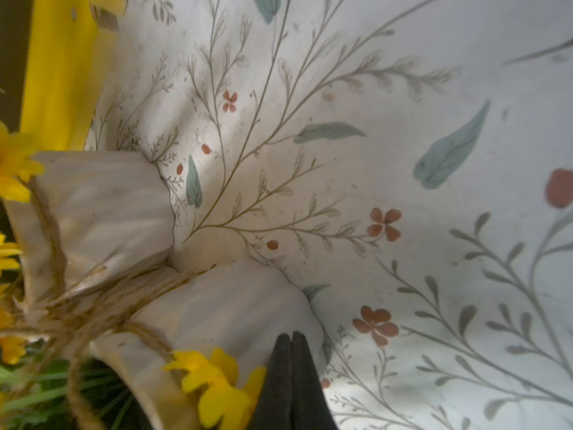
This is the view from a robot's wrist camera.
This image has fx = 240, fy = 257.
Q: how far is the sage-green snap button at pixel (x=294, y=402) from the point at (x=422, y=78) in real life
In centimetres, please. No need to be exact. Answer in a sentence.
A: This image doesn't seem to have a sage-green snap button in it.
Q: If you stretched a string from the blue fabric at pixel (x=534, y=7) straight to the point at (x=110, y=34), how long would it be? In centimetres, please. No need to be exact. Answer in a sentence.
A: I can't tell, because I don't see any blue fabric.
